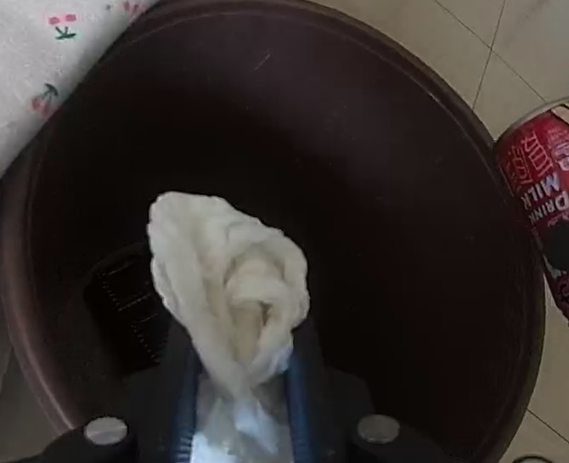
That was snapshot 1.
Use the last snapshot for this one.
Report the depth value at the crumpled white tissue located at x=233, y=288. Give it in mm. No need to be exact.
113mm
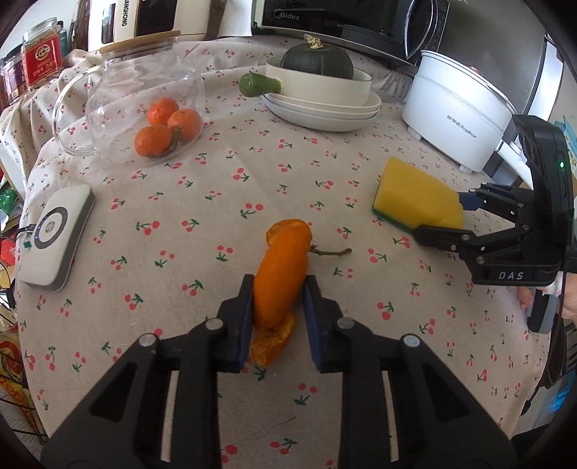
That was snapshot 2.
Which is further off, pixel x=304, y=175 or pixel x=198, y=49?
pixel x=198, y=49
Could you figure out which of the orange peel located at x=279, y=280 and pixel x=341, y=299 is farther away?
pixel x=341, y=299
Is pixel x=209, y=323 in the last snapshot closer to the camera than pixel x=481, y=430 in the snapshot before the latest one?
yep
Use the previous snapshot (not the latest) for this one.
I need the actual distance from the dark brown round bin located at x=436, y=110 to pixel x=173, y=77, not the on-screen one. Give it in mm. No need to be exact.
150mm
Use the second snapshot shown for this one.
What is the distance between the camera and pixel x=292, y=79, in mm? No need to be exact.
215mm
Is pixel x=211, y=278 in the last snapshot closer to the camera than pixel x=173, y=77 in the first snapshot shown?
yep
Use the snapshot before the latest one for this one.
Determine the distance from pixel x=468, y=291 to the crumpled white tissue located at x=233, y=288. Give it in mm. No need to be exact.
224mm
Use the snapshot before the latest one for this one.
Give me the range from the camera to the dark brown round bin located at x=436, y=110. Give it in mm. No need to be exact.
289mm
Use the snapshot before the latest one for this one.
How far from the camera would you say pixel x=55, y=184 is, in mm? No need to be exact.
183mm
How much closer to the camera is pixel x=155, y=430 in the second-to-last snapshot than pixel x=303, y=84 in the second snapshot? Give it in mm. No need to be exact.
136mm
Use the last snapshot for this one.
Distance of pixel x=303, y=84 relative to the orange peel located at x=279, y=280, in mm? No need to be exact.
220mm
